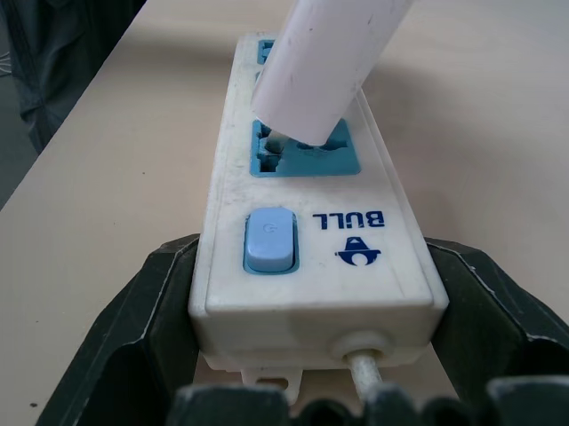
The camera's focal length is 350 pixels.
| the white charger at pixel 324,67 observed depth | 3.1 in |
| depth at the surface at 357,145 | 4.2 in |
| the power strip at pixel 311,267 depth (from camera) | 3.0 in |
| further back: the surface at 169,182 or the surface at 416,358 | the surface at 169,182 |
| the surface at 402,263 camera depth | 3.0 in |
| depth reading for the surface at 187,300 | 2.8 in |
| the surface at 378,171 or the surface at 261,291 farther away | the surface at 378,171 |
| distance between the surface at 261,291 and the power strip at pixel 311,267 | 0.5 in |
